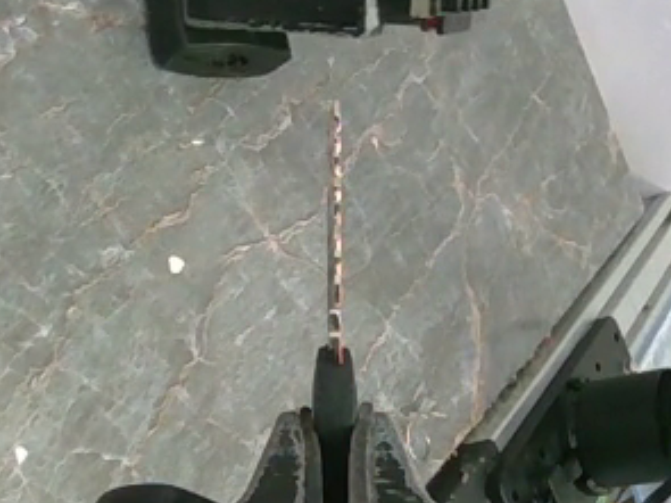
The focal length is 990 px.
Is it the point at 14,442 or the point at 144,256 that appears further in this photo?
the point at 144,256

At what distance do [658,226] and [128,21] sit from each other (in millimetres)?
512

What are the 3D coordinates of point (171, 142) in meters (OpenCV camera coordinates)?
(-0.064, -0.042, 0.389)

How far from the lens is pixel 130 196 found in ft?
1.20

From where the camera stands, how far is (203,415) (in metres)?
0.37

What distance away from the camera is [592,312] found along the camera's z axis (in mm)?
639

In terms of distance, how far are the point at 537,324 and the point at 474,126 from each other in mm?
123

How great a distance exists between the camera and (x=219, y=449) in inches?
14.52

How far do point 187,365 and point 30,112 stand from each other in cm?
10.6

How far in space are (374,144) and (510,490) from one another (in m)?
0.19

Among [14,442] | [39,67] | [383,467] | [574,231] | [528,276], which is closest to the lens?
[383,467]

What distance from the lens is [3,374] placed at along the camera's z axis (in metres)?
0.31

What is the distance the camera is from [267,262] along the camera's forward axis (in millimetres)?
414

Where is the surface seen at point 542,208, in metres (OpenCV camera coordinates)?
(0.131, -0.027, 0.624)

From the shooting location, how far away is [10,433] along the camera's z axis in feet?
1.00

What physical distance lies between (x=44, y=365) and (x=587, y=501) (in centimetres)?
34.7

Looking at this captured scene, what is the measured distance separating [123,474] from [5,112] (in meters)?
0.13

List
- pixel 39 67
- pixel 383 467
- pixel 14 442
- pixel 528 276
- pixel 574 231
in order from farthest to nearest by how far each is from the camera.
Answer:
pixel 574 231 → pixel 528 276 → pixel 39 67 → pixel 14 442 → pixel 383 467

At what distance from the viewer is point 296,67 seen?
46.2cm

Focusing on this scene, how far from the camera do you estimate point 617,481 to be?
1.774 feet

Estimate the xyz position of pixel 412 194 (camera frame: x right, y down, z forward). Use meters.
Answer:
(0.040, -0.029, 0.512)

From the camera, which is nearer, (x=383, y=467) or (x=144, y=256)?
(x=383, y=467)

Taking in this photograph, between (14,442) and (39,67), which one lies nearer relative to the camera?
(14,442)
